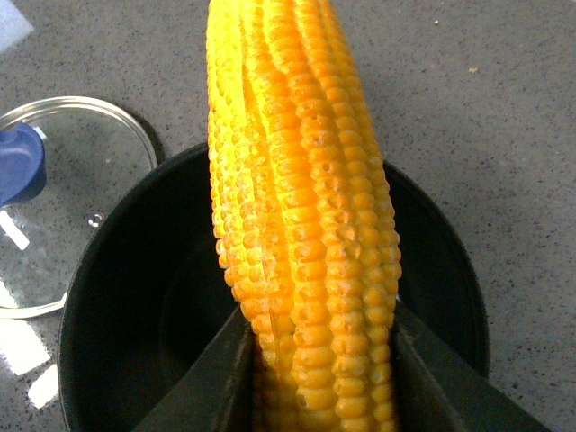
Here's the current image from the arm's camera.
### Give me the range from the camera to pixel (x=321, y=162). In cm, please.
about 8.0 cm

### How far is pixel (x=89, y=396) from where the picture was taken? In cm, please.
about 14.1 cm

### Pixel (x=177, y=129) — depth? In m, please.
about 0.267 m

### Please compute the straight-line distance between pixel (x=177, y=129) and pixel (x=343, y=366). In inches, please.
about 9.4 in

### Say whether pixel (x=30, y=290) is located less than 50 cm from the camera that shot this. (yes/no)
yes

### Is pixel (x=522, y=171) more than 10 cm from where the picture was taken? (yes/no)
yes

